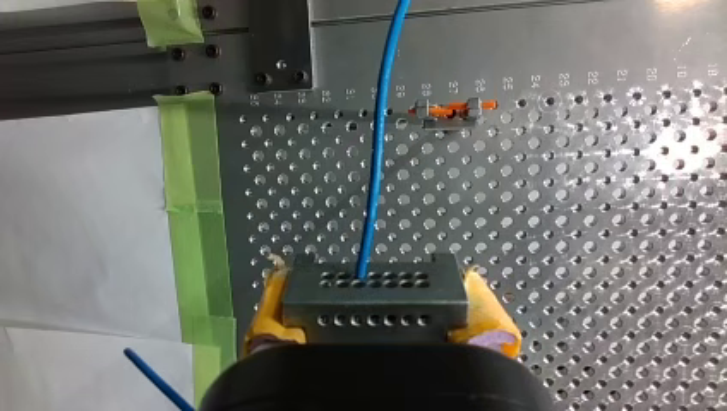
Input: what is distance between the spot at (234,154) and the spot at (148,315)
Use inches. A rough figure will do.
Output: 7 in
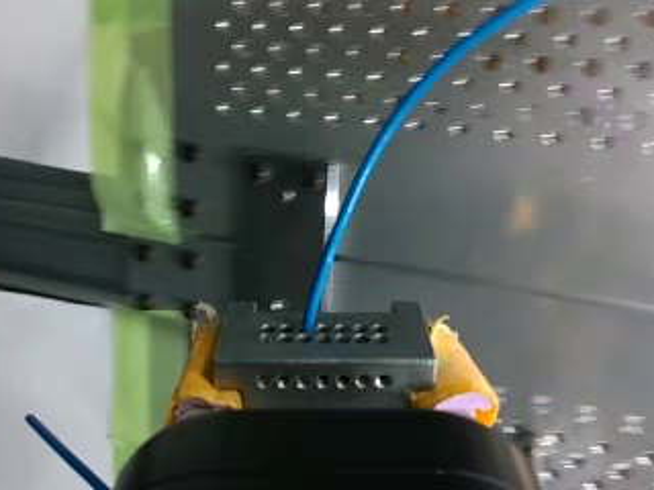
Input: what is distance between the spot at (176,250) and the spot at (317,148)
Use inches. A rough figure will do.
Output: 4 in
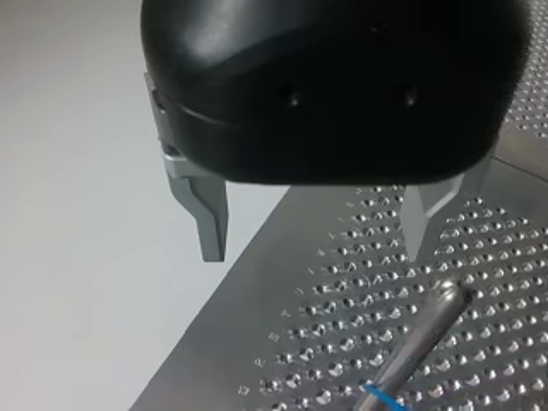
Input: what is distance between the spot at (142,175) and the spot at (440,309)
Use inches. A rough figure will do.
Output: 12 in
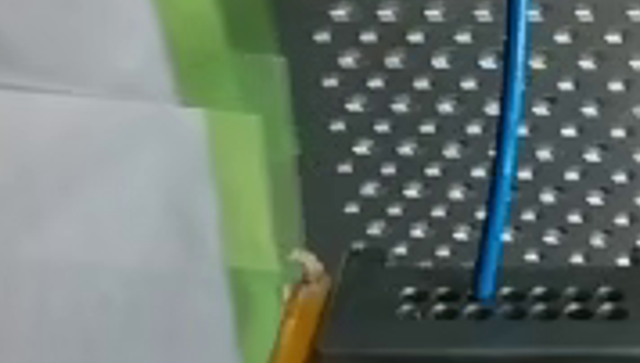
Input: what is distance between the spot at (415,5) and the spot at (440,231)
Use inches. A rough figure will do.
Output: 4 in
